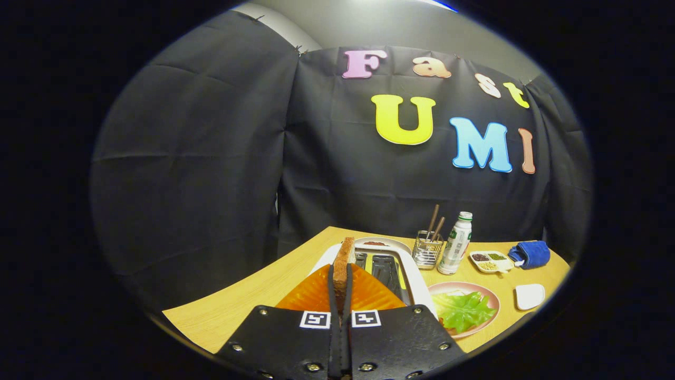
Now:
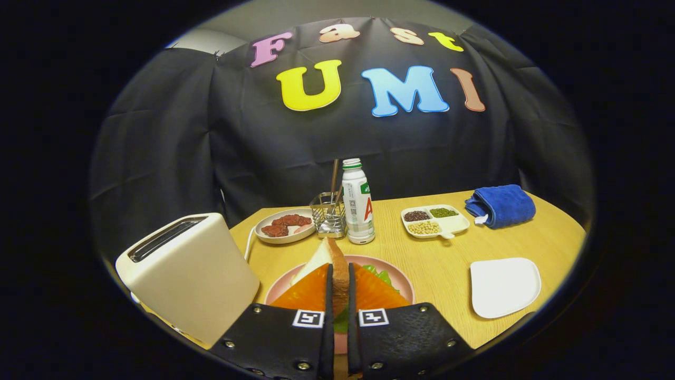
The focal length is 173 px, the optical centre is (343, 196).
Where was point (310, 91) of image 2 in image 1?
[404, 125]
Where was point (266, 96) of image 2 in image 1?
[357, 115]
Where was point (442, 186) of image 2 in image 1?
[488, 234]
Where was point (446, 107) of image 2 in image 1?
[509, 169]
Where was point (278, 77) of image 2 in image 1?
[373, 99]
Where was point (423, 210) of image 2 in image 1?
[483, 254]
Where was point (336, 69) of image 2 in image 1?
[430, 109]
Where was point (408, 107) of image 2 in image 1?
[482, 164]
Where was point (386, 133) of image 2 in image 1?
[459, 183]
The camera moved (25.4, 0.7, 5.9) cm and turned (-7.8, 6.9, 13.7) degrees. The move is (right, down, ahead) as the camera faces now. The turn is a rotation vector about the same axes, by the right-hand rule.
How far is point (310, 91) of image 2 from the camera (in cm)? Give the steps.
Same point in image 1: (404, 125)
Lens distortion: too large to triangulate
Estimated depth ≈ 64.8 cm
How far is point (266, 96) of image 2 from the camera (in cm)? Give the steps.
Same point in image 1: (357, 115)
Lens distortion: too large to triangulate
Estimated depth ≈ 66.0 cm
